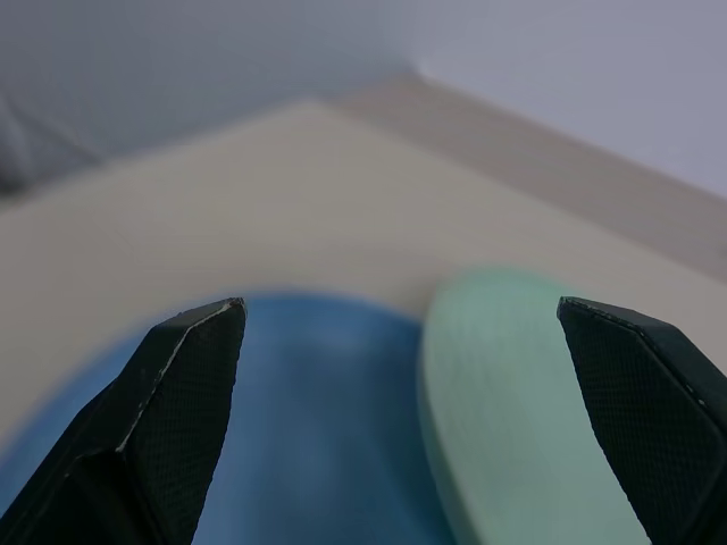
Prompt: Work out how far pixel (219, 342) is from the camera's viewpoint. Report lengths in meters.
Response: Around 0.086 meters.

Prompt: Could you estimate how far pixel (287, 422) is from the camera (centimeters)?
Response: Around 17.8 centimeters.

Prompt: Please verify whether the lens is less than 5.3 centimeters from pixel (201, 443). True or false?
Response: False.

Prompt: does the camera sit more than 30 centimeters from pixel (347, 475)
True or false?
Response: False.

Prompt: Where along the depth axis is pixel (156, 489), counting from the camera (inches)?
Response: Around 2.4 inches.

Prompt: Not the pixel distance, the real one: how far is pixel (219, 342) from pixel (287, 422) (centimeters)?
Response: Around 10.3 centimeters.

